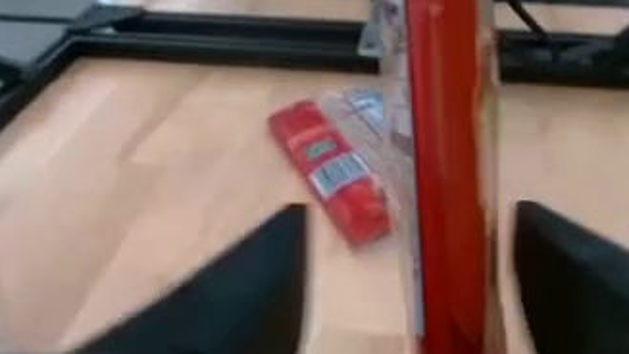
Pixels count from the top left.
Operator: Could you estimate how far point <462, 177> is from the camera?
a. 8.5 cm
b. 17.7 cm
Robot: a. 8.5 cm
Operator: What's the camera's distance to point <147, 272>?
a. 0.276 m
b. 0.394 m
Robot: b. 0.394 m
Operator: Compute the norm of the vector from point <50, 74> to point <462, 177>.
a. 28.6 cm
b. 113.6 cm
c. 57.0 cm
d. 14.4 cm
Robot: c. 57.0 cm
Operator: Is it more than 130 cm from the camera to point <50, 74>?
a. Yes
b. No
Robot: b. No
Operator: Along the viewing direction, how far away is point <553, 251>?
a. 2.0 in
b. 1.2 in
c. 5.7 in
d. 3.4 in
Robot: d. 3.4 in
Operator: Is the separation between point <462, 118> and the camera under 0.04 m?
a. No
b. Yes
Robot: a. No
